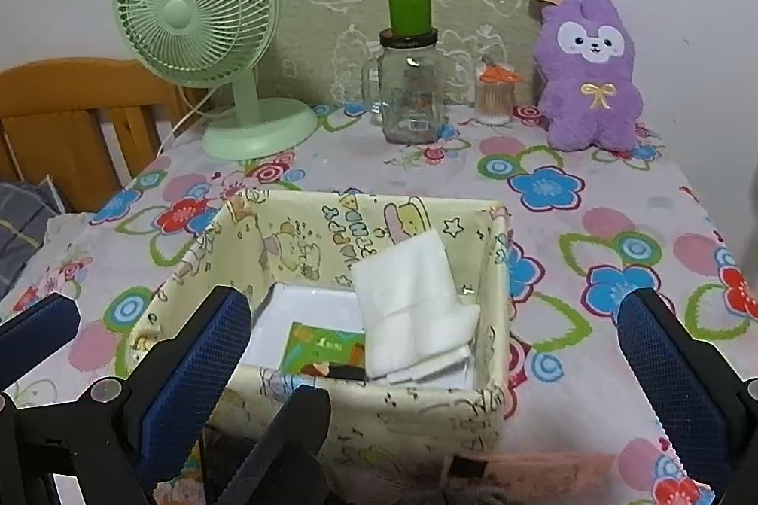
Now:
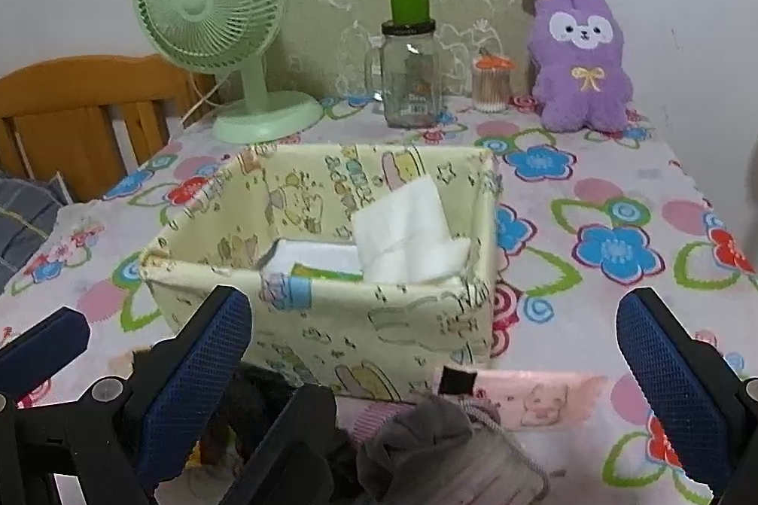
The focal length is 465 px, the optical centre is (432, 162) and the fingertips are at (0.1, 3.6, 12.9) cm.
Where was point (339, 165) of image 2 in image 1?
[338, 215]
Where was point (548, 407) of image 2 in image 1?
[557, 483]
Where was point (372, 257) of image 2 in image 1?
[375, 320]
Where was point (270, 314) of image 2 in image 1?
[272, 406]
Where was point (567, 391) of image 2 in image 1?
[576, 470]
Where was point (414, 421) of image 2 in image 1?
out of view
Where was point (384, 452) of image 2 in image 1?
out of view
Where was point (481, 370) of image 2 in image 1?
[492, 458]
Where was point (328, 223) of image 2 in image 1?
[327, 271]
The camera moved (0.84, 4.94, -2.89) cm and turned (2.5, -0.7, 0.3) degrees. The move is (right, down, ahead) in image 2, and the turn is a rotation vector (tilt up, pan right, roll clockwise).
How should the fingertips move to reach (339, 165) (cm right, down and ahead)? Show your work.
Match in image 1: (338, 215)
Lens distortion: small
With the camera's turn undone = (338, 215) rotated by (-2.5, 0.7, -0.3) degrees = (344, 236)
Disparity in y = 236 − 165 = 71 px
Pixels from centre = 236 − 162 = 74 px
Depth = (focal length × move down − pixels from centre × move ahead) ÷ disparity = (465 × 4.94 − 74 × (-2.89)) ÷ 71 = (2297.1 − (-213.86)) ÷ 71 = 2510.96 ÷ 71 = 35.4 cm
Right of the camera = (x − centre x) × depth ÷ focal length = (339 − 432) × 35.4 ÷ 465 = -7.1 cm
Down from the camera = (y − centre y) × depth ÷ focal length = (165 − 162) × 35.4 ÷ 465 = 0.2 cm
From the fingertips = (right, down, depth) − fingertips = (-7.1, 0.2, 35.4) − (0.1, 3.6, 12.9) = (-7.2, -3.4, 22.5) cm
Would the fingertips close on that exact spot? no
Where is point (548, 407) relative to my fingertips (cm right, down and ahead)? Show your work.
Match in image 1: (557, 483)
Lens distortion: too large to triangulate
Depth ≈ 21.8 cm
Right of the camera ≈ 6.2 cm
Down from the camera ≈ 13.1 cm
From the fingertips = (right, down, depth) − fingertips = (6.2, 13.1, 21.8) − (0.1, 3.6, 12.9) = (6.1, 9.5, 8.9) cm
Would the fingertips close on that exact spot? no
